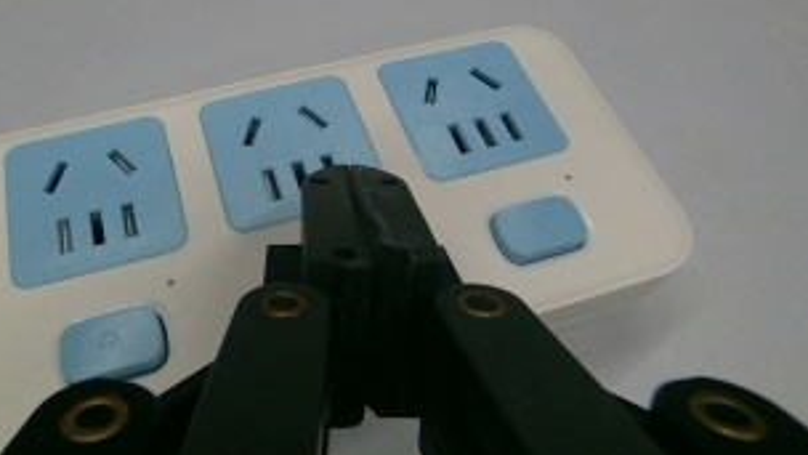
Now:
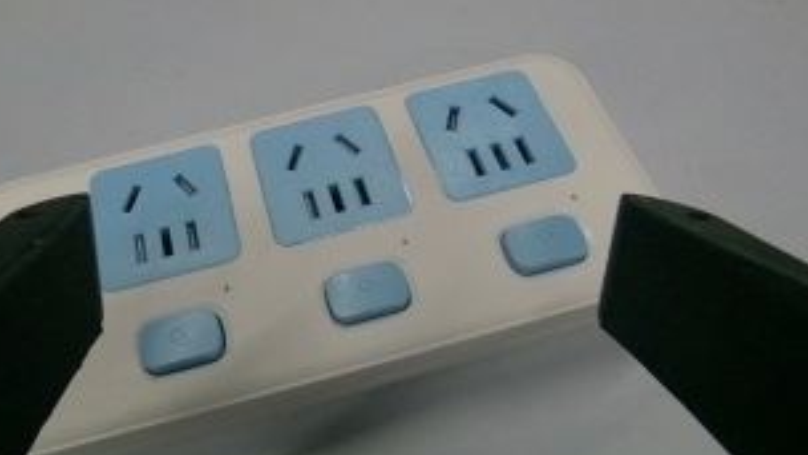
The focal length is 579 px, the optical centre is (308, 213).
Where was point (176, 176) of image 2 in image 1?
[111, 152]
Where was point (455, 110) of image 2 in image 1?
[433, 82]
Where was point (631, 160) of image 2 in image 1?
[626, 138]
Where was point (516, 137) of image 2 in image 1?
[502, 112]
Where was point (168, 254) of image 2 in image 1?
[99, 242]
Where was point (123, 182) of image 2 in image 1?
[46, 157]
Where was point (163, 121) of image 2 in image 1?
[99, 98]
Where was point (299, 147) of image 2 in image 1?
[256, 120]
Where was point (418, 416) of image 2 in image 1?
[395, 431]
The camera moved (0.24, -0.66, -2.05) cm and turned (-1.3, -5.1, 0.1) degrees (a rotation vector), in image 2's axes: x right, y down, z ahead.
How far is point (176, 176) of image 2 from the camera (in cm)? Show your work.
Match in image 1: (111, 152)
Lens distortion: small
With the camera's turn undone = (111, 152) rotated by (1.3, 5.1, -0.1) degrees = (166, 141)
Parallax in y = 141 − 176 = -35 px
Pixels from centre = 141 − 213 = -72 px
Depth = (focal length × move down − pixels from centre × move ahead) ÷ parallax = (579 × (-0.66) − (-72) × (-2.05)) ÷ (-35) = (-382.14 − 147.6) ÷ (-35) = -529.74 ÷ (-35) = 15.1 cm
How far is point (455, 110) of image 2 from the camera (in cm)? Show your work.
Match in image 1: (433, 82)
Lens distortion: small
With the camera's turn undone = (433, 82) rotated by (1.3, 5.1, -0.1) degrees = (489, 65)
Parallax in y = 65 − 110 = -45 px
Pixels from centre = 65 − 213 = -148 px
Depth = (focal length × move down − pixels from centre × move ahead) ÷ parallax = (579 × (-0.66) − (-148) × (-2.05)) ÷ (-45) = (-382.14 − 303.4) ÷ (-45) = -685.54 ÷ (-45) = 15.2 cm
